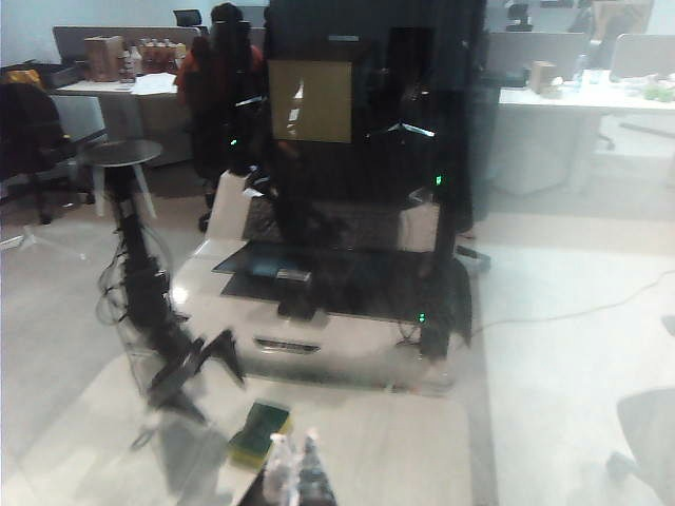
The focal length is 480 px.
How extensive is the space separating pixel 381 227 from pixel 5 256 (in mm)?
2551

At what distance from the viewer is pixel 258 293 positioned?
3.772ft

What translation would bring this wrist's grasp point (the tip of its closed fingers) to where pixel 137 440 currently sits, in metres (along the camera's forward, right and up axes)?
(0.732, -0.345, -0.287)

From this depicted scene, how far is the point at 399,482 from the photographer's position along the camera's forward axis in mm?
759

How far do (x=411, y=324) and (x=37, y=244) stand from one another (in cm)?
278.7

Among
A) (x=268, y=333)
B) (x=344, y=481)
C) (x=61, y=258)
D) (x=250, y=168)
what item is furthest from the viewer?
(x=61, y=258)

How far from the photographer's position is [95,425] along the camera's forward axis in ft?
2.806

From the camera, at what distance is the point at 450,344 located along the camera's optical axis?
1008 mm

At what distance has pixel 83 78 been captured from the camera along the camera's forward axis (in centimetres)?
365.0

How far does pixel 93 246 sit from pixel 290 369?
244.1cm

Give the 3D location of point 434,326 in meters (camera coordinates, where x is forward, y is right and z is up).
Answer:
(0.962, 0.181, -0.150)

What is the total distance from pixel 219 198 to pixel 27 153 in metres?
2.341

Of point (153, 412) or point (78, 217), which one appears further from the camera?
point (78, 217)

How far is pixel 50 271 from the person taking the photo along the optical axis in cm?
266.4

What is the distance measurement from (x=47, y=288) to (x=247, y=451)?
2.208m

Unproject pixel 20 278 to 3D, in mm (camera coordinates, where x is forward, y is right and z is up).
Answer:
(2596, -1741, -148)

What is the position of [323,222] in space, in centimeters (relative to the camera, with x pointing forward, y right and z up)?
(133.5, -5.7, 7.9)

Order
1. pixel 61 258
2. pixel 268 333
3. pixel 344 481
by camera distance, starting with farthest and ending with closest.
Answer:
pixel 61 258 > pixel 268 333 > pixel 344 481

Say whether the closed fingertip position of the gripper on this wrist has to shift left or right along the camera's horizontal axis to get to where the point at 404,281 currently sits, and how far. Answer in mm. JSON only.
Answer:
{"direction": "right", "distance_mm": 153}

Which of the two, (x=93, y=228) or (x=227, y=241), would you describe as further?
(x=93, y=228)

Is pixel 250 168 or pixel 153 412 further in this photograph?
pixel 250 168

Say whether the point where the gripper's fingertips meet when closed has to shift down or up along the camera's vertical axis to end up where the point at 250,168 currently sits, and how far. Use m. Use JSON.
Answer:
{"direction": "up", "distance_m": 0.294}

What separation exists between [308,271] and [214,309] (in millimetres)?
240

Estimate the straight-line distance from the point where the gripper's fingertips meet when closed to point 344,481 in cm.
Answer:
74.0

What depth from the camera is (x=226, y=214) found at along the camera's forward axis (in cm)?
140.1

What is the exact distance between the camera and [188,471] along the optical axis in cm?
77.3

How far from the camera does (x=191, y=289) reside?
3.831 ft
